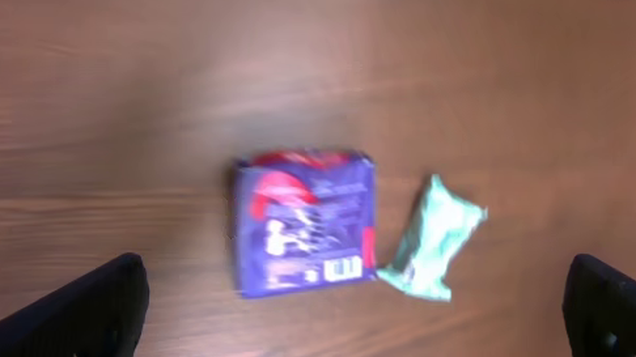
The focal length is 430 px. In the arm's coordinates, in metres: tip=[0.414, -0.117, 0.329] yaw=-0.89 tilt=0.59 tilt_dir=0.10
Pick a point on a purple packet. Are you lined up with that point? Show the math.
Purple packet: at (304, 190)
Going straight down, the gripper lands at: (225, 171)
Error right in the picture ≈ 0.062 m
Error up in the picture ≈ -0.013 m
Picture right, in the arm's axes = (cos(yaw), sin(yaw)) = (cos(-0.89), sin(-0.89)) = (0.629, -0.777)
Picture up, in the arm's axes = (-sin(yaw), cos(yaw)) = (0.777, 0.629)
Move = error right * picture right + error up * picture up = 0.062 * (0.629, -0.777) + (-0.013) * (0.777, 0.629) = (0.029, -0.056) m
Target = tip + move = (0.414, -0.117) + (0.029, -0.056) = (0.443, -0.173) m
Length of the move = sqrt(0.029^2 + (-0.056)^2) = 0.063 m
Lined up (within 0.02 m)? 0.063 >= 0.02, so no
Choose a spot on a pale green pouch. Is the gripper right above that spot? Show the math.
Pale green pouch: at (446, 219)
Going straight down, the gripper lands at: (225, 171)
Error right in the picture ≈ 0.231 m
Error up in the picture ≈ -0.052 m
Picture right, in the arm's axes = (cos(yaw), sin(yaw)) = (cos(-0.89), sin(-0.89)) = (0.629, -0.777)
Picture up, in the arm's axes = (-sin(yaw), cos(yaw)) = (0.777, 0.629)
Move = error right * picture right + error up * picture up = 0.231 * (0.629, -0.777) + (-0.052) * (0.777, 0.629) = (0.105, -0.212) m
Target = tip + move = (0.414, -0.117) + (0.105, -0.212) = (0.519, -0.329) m
Length of the move = sqrt(0.105^2 + (-0.212)^2) = 0.237 m
Lined up (within 0.02 m)? 0.237 >= 0.02, so no
